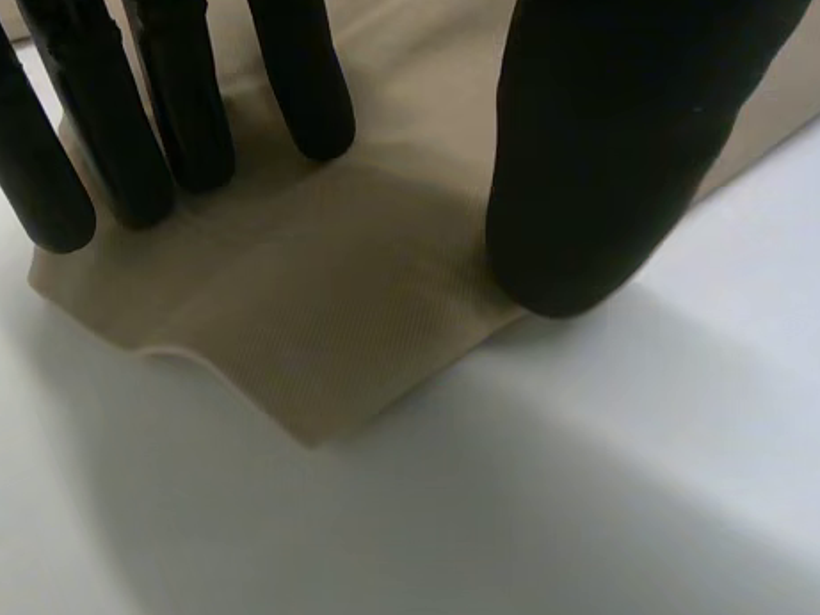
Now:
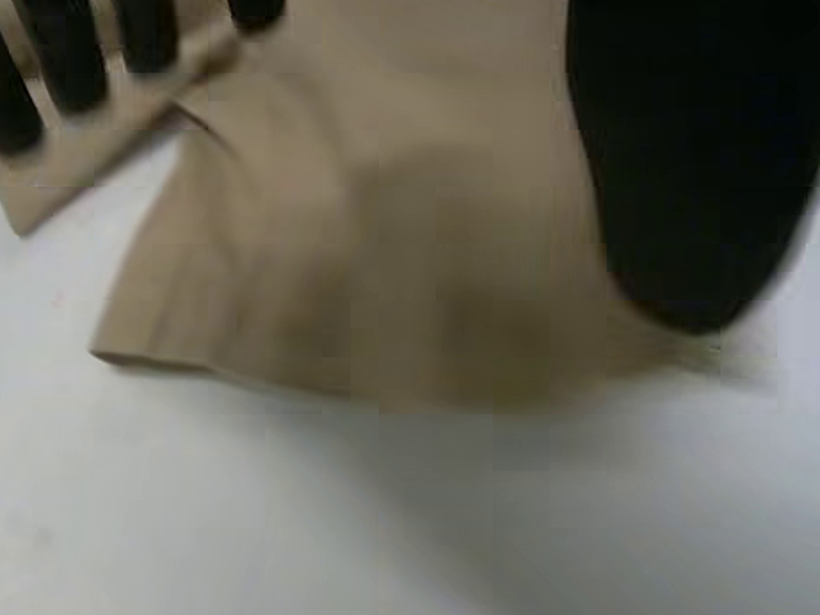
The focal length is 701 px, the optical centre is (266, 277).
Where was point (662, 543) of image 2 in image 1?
out of view
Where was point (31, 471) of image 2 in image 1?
out of view
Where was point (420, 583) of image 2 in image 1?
out of view
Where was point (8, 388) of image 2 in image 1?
out of view
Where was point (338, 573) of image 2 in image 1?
out of view
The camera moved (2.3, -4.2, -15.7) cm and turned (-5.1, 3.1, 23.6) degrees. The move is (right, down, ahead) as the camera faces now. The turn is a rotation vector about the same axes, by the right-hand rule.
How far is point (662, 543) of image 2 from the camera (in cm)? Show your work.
Match in image 1: out of view, so can't triangulate
Depth by eye ≈ 18.3 cm
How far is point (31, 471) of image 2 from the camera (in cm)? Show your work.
Match in image 1: out of view, so can't triangulate
Depth by eye ≈ 32.4 cm
